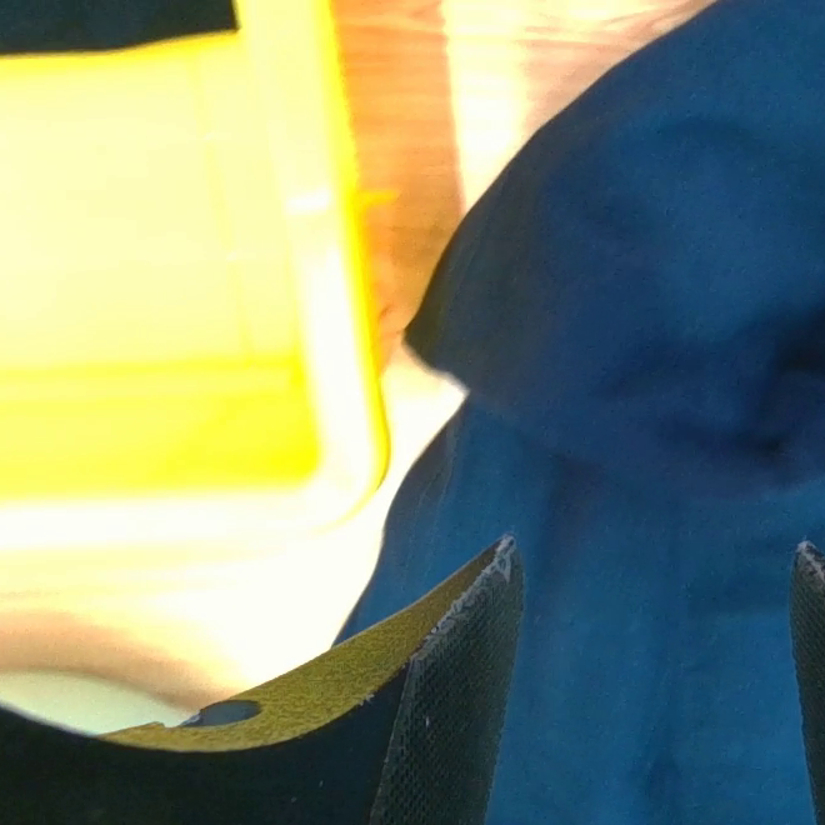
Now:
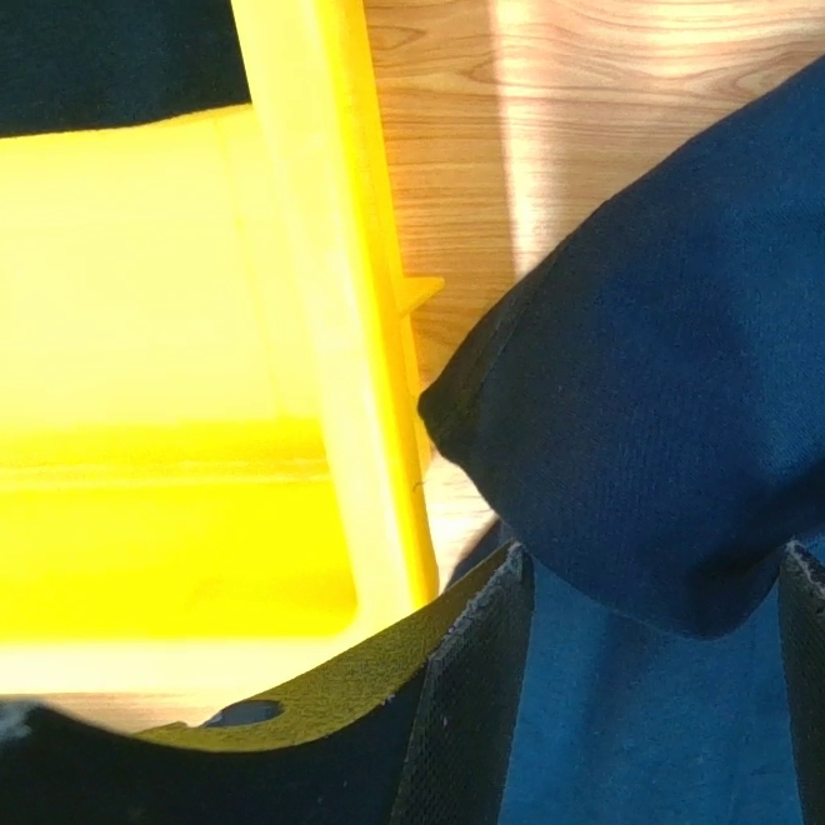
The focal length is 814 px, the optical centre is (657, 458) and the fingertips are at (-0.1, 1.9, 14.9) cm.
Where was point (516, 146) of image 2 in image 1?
[460, 81]
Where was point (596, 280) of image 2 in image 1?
[542, 198]
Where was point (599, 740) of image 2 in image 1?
[540, 616]
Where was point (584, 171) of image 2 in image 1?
[519, 103]
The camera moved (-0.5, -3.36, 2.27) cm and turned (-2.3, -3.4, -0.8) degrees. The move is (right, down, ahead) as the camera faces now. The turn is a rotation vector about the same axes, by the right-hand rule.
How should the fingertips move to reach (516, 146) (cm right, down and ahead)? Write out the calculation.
Match in image 1: (460, 81)
Lens distortion: small
Without the rotation = (460, 81) rotated by (2.3, 3.4, 0.8) degrees = (513, 43)
Parallax in y = 43 - 146 = -103 px
Pixels from centre = 43 - 458 = -415 px
Depth = (focal length * move down - pixels from centre * move ahead) / parallax = (814 * (-3.36) - (-415) * 2.27) / (-103) = (-2735.04 - (-942.05)) / (-103) = -1792.99 / (-103) = 17.4 cm
Right of the camera = (x - centre x) * depth / focal length = (516 - 657) * 17.4 / 814 = -3.0 cm
Down from the camera = (y - centre y) * depth / focal length = (146 - 458) * 17.4 / 814 = -6.7 cm
From the fingertips = (right, down, depth) - fingertips = (-3.0, -6.7, 17.4) - (-0.1, 1.9, 14.9) = (-2.9, -8.6, 2.5) cm
Is that point where the fingertips would close? no
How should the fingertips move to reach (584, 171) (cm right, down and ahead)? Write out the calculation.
Match in image 1: (519, 103)
Lens distortion: small
Without the rotation = (519, 103) rotated by (2.3, 3.4, 0.8) degrees = (571, 65)
Parallax in y = 65 - 171 = -106 px
Pixels from centre = 65 - 458 = -393 px
Depth = (focal length * move down - pixels from centre * move ahead) / parallax = (814 * (-3.36) - (-393) * 2.27) / (-106) = (-2735.04 - (-892.11)) / (-106) = -1842.93 / (-106) = 17.4 cm
Right of the camera = (x - centre x) * depth / focal length = (584 - 657) * 17.4 / 814 = -1.6 cm
Down from the camera = (y - centre y) * depth / focal length = (171 - 458) * 17.4 / 814 = -6.1 cm
From the fingertips = (right, down, depth) - fingertips = (-1.6, -6.1, 17.4) - (-0.1, 1.9, 14.9) = (-1.5, -8.0, 2.5) cm
Is that point where the fingertips would close? no
